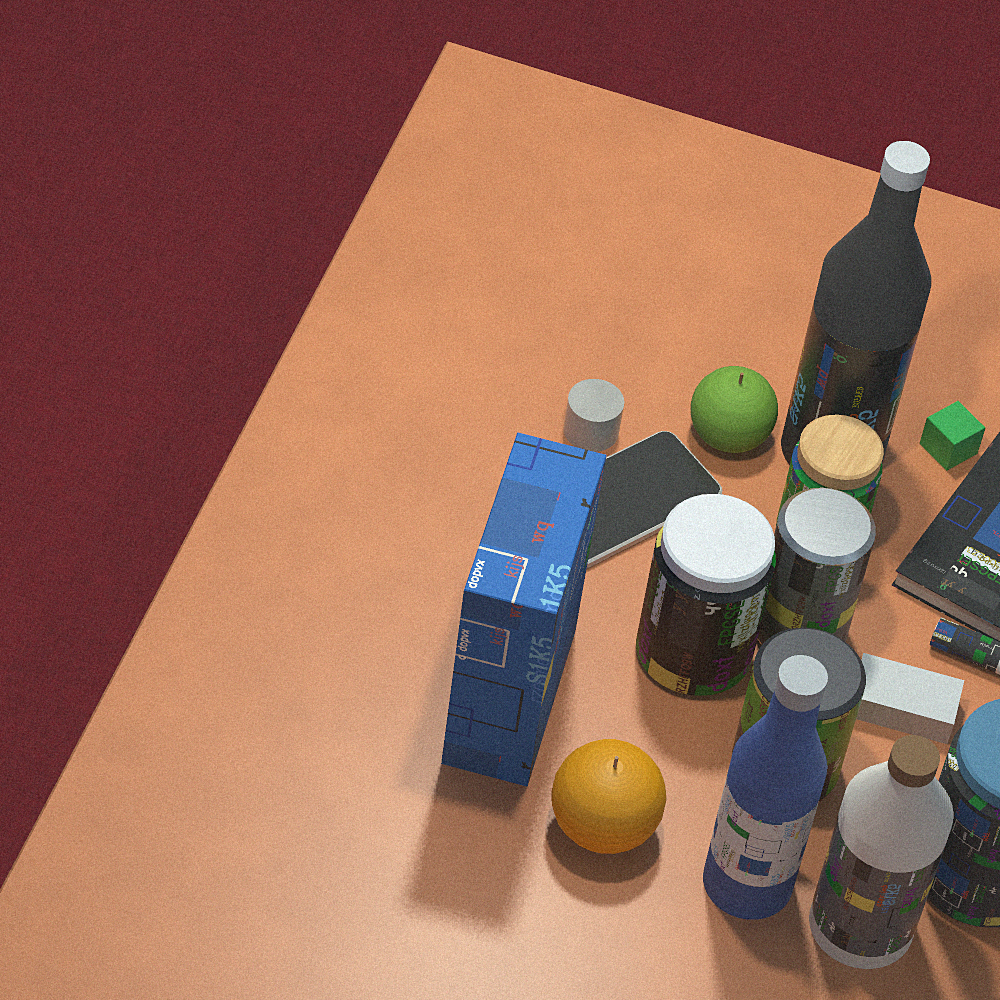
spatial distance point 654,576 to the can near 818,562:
0.11 metres
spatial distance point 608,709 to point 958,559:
0.28 metres
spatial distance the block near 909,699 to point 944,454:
0.23 metres
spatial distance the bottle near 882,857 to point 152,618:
0.54 metres
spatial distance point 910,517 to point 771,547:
0.23 metres
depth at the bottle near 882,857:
2.07 metres
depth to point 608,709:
2.28 metres
